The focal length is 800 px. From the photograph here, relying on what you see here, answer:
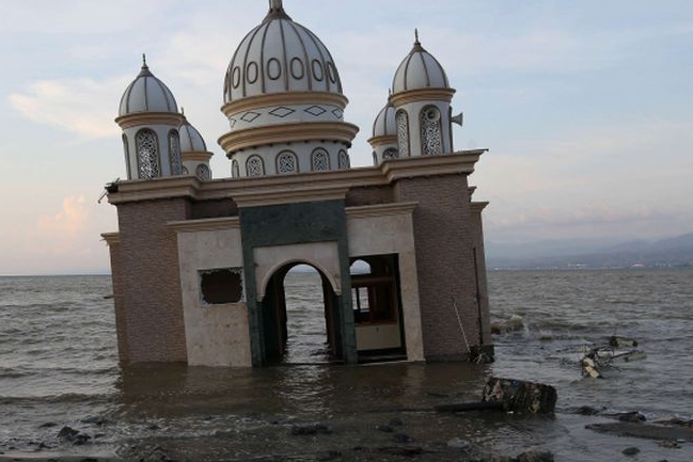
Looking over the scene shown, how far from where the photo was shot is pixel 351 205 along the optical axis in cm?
2179

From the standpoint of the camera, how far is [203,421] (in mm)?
13675

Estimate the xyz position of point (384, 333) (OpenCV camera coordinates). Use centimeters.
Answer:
(107, 290, 2244)

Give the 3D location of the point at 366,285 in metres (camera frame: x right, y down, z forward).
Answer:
(0.57, 1.56, 22.76)

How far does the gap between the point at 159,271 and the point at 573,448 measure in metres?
13.0

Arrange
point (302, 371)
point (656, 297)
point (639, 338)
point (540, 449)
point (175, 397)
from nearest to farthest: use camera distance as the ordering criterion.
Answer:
point (540, 449) → point (175, 397) → point (302, 371) → point (639, 338) → point (656, 297)

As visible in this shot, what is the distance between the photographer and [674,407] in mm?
14825

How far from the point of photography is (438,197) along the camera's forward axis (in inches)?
815

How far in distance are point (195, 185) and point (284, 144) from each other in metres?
4.15

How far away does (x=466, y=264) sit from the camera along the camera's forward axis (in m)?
20.6

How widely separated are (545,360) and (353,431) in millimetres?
11760

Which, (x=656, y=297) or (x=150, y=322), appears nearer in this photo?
(x=150, y=322)

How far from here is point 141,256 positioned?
2105 cm

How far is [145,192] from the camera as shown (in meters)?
21.0

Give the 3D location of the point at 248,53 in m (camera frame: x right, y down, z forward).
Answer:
(-3.13, -5.59, 25.39)

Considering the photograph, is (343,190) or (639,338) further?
(639,338)

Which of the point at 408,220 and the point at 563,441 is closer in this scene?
the point at 563,441

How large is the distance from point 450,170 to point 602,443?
1028 centimetres

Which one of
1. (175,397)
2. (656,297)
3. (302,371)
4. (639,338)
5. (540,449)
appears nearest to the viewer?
(540,449)

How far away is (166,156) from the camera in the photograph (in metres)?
23.3

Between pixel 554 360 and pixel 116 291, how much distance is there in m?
12.5

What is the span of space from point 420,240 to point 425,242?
15 centimetres

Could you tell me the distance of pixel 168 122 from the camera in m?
23.4
